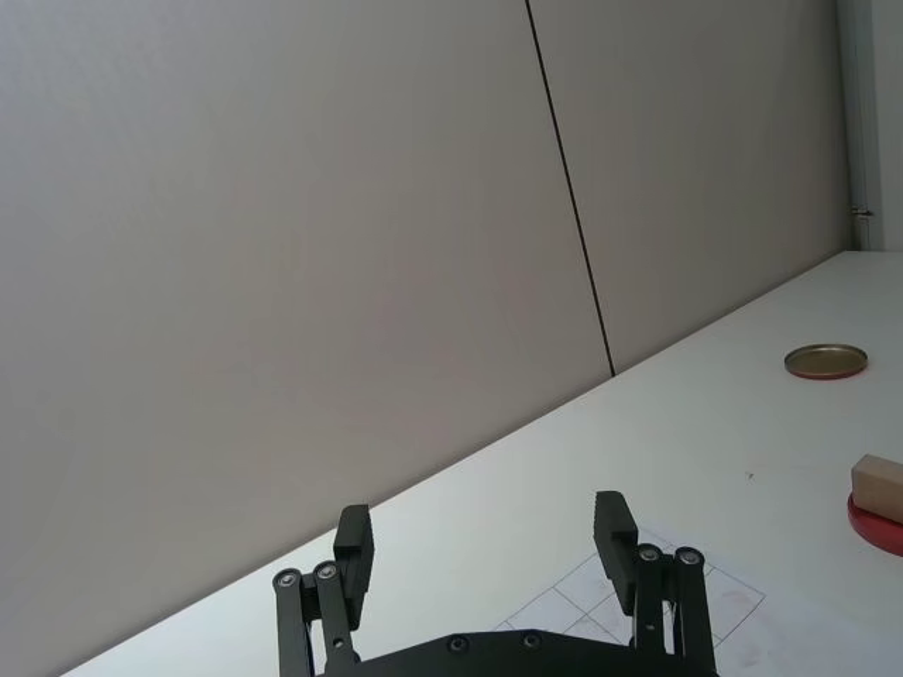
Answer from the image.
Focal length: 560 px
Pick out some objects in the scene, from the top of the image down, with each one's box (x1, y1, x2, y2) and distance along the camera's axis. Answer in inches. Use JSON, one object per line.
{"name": "gold jar lid", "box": [784, 344, 868, 379], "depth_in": 20.9}
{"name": "white grid paper", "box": [495, 529, 766, 654], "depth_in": 13.5}

